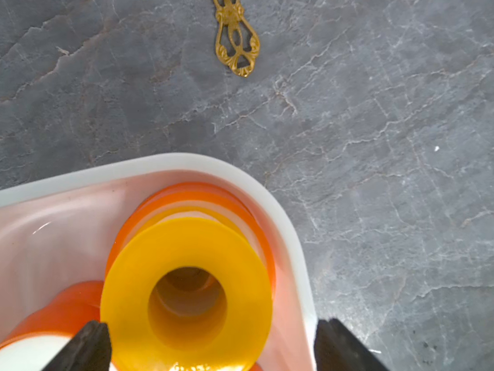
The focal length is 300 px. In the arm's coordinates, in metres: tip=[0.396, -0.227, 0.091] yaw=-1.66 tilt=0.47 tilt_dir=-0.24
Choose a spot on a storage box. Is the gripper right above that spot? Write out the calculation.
Storage box: pixel (180, 162)
Going straight down, the gripper lands at: (208, 306)
Error right in the picture ≈ -0.011 m
Error up in the picture ≈ 0.050 m
Picture right, in the arm's axes = (cos(yaw), sin(yaw)) = (cos(-1.66), sin(-1.66)) = (-0.089, -0.996)
Picture up, in the arm's axes = (-sin(yaw), cos(yaw)) = (0.996, -0.089)
Move = error right × picture right + error up × picture up = -0.011 × (-0.089, -0.996) + 0.050 × (0.996, -0.089) = (0.051, 0.007) m
New position = tip + move = (0.396, -0.227) + (0.051, 0.007) = (0.447, -0.220) m
Length of the move = √(0.051² + 0.007²) = 0.051 m
Lined up (within 0.02 m)? 0.051 ≥ 0.02, so no
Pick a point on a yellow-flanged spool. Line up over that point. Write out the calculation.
Yellow-flanged spool: pixel (186, 307)
Going straight down, the gripper lands at: (208, 306)
Error right in the picture ≈ -0.008 m
Error up in the picture ≈ -0.002 m
Picture right, in the arm's axes = (cos(yaw), sin(yaw)) = (cos(-1.66), sin(-1.66)) = (-0.089, -0.996)
Picture up, in the arm's axes = (-sin(yaw), cos(yaw)) = (0.996, -0.089)
Move = error right × picture right + error up × picture up = -0.008 × (-0.089, -0.996) + (-0.002) × (0.996, -0.089) = (-0.001, 0.008) m
New position = tip + move = (0.396, -0.227) + (-0.001, 0.008) = (0.395, -0.219) m
Length of the move = √((-0.001)² + 0.008²) = 0.008 m
Lined up already (within 0.02 m)? 0.008 < 0.02, so yes
